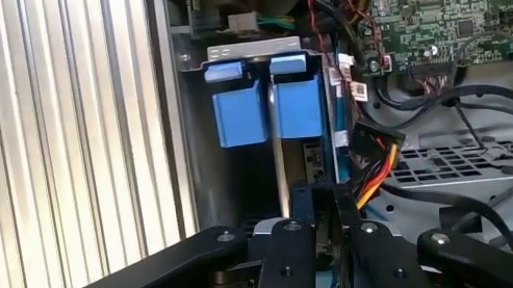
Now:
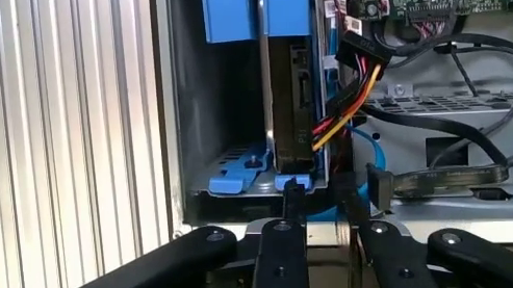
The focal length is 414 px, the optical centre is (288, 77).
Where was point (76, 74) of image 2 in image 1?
[79, 140]
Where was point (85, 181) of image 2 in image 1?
[96, 247]
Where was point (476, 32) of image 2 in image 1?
[477, 83]
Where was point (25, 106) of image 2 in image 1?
[29, 175]
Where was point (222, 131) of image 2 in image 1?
[235, 209]
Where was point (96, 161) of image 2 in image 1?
[105, 227]
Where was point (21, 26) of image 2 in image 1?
[20, 94]
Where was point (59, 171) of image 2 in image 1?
[68, 238]
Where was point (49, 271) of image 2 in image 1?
out of view
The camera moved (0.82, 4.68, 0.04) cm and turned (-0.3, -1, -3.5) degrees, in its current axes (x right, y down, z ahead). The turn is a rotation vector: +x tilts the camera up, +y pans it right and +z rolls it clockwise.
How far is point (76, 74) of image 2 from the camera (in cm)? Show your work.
In image 1: (79, 140)
Lens distortion: small
Corrected for the turn = (79, 140) rotated by (0.3, 1, 3.5) degrees = (85, 125)
Shift in y = 125 - 74 = 51 px
Pixels from centre = 125 - 77 = 48 px
Depth = (focal length * move down - pixels from centre * move ahead) / shift = (414 * 4.68 - 48 * 0.04) / 51 = (1937.52 - 1.92) / 51 = 1935.6 / 51 = 38.0 cm
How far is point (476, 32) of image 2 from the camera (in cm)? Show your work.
In image 1: (477, 83)
Lens distortion: small
Corrected for the turn = (477, 83) rotated by (0.3, 1, 3.5) degrees = (485, 93)
Shift in y = 93 - 32 = 61 px
Pixels from centre = 93 - 77 = 16 px
Depth = (focal length * move down - pixels from centre * move ahead) / shift = (414 * 4.68 - 16 * 0.04) / 61 = (1937.52 - 0.64) / 61 = 1936.88 / 61 = 31.8 cm
